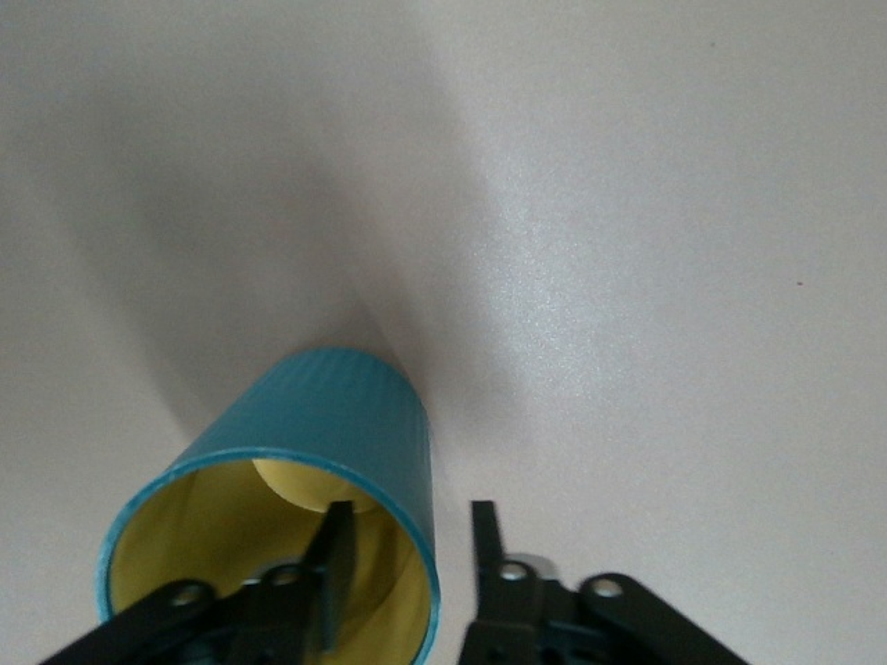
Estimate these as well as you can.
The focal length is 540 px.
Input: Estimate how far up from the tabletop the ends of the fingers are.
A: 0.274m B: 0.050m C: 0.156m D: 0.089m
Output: B: 0.050m
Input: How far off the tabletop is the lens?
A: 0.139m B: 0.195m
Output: B: 0.195m
